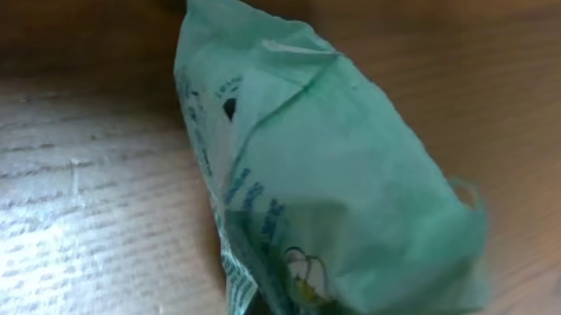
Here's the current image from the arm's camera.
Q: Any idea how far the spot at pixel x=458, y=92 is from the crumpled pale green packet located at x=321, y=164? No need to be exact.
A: 107 mm
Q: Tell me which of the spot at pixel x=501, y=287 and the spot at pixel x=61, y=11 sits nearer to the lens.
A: The spot at pixel x=61, y=11
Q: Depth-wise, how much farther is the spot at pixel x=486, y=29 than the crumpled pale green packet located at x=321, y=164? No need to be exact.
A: 79 mm
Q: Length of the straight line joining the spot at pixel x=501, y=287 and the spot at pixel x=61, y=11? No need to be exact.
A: 270 mm
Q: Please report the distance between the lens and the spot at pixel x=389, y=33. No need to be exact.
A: 136 mm
